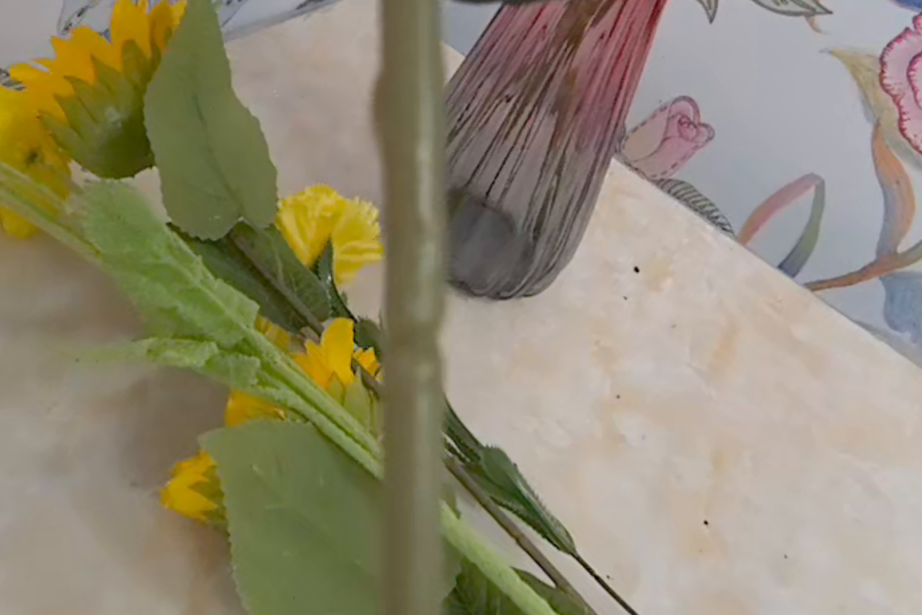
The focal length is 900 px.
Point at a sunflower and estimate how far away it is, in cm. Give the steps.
Location: (87, 88)
Edge pixels: (22, 65), (144, 90)
Size in the image = √((144 - 22)² + (90 - 65)²) = 125 px
Real size ≈ 4.9 cm
Distance = focal length · real size / size in the image = 900 · 4.9 / 125 = 35.3 cm
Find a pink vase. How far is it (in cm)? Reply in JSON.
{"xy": [541, 88], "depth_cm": 41.0}
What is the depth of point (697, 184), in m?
0.70
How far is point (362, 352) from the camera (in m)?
0.34
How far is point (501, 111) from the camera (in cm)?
42.1
